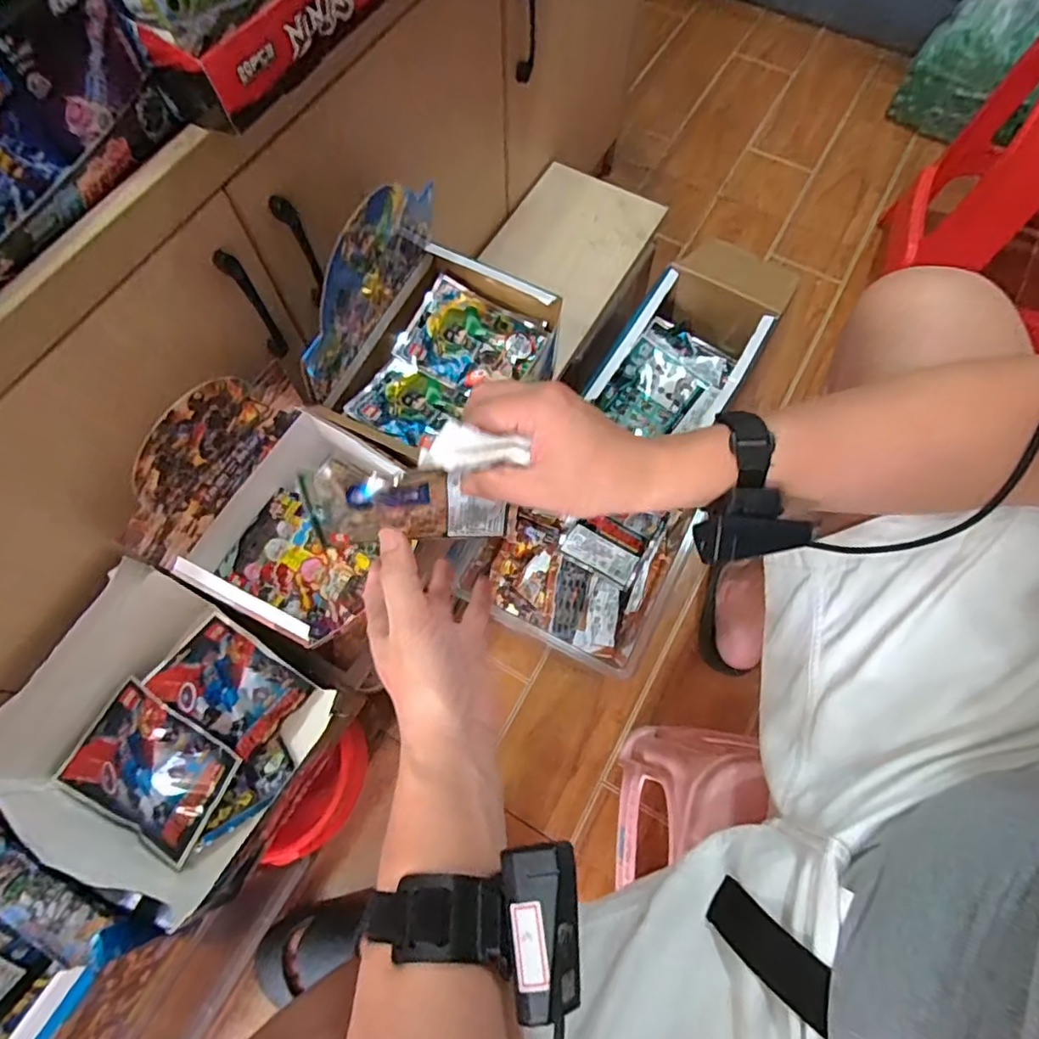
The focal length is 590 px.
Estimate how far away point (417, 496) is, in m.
0.435
